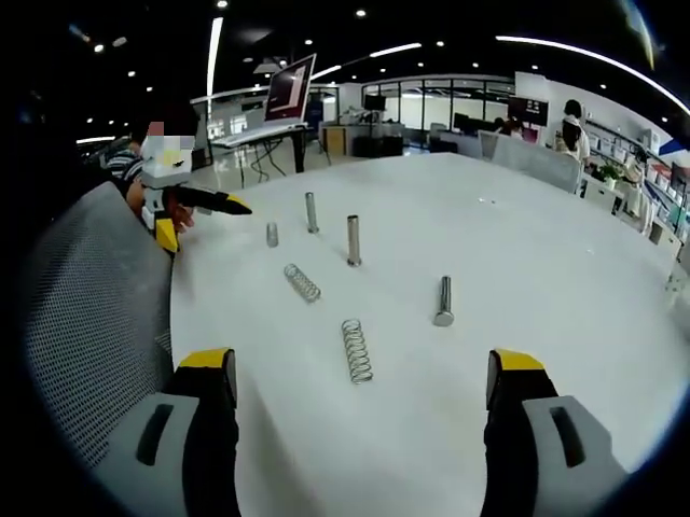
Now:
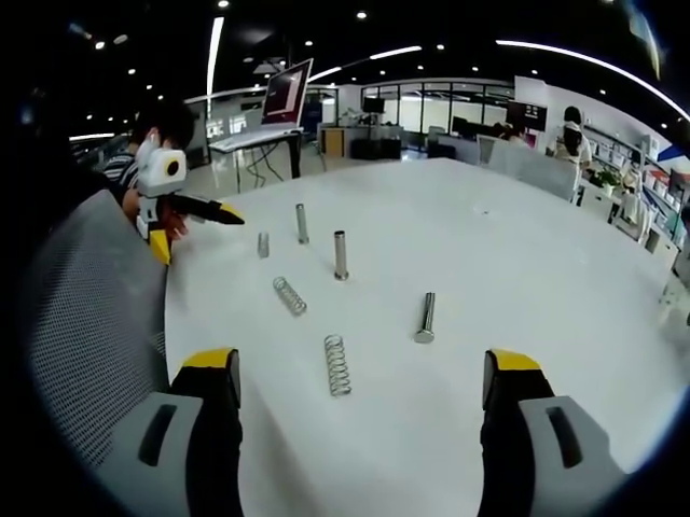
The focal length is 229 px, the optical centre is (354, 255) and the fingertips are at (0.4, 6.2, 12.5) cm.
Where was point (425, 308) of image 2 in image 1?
[442, 291]
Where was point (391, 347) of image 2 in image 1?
[410, 330]
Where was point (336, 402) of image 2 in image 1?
[354, 390]
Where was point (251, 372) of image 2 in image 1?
[252, 367]
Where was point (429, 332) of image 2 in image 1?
[449, 313]
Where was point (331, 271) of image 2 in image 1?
[344, 258]
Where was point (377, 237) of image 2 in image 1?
[388, 225]
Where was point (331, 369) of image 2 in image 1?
[350, 355]
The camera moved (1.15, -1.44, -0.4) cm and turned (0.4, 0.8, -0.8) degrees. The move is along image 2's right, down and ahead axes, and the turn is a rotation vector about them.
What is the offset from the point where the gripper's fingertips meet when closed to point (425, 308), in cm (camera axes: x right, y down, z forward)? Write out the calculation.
In image 1: (442, 291)
Lens distortion: too large to triangulate
Depth ≈ 21.5 cm
Right of the camera ≈ 7.1 cm
Down from the camera ≈ 5.3 cm
From the fingertips = (right, down, depth) - fingertips = (7.1, 5.3, 21.5) - (0.4, 6.2, 12.5) = (6.7, -0.9, 9.0) cm
Would the fingertips close on that exact spot? no
